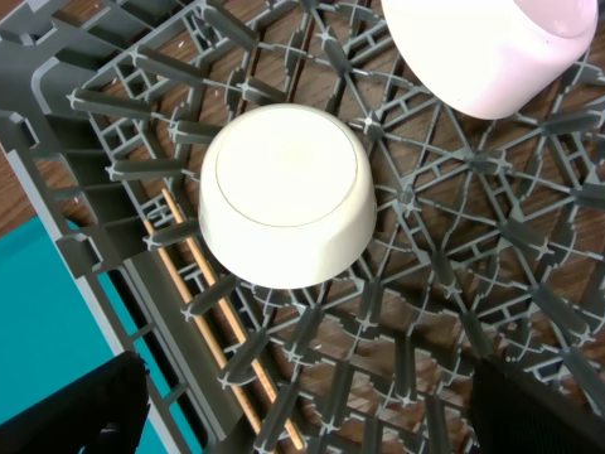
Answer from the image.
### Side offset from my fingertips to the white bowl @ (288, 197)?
1.2cm left

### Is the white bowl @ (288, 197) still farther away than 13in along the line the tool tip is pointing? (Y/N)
N

